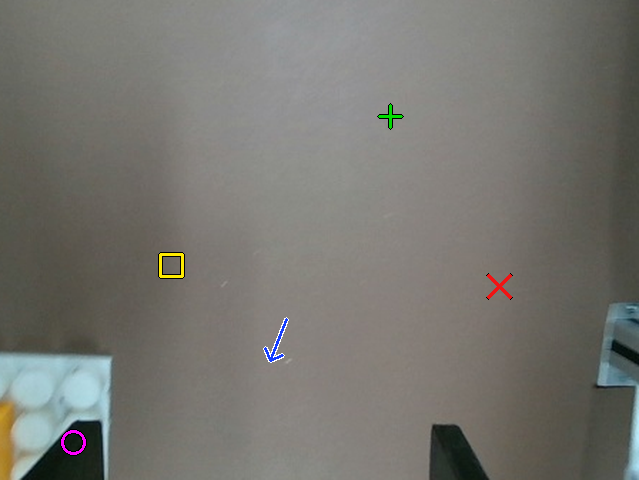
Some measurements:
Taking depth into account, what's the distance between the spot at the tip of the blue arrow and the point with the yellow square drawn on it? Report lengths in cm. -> 10.4 cm
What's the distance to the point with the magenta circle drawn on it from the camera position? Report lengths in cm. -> 13.4 cm
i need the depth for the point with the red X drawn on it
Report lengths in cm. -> 44.3 cm
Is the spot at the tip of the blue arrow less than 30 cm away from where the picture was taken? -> No
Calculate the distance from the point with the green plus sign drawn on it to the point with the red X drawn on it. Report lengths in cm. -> 16.2 cm
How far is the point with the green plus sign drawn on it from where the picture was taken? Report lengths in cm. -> 40.2 cm
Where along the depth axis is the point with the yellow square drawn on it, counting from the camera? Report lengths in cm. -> 39.6 cm
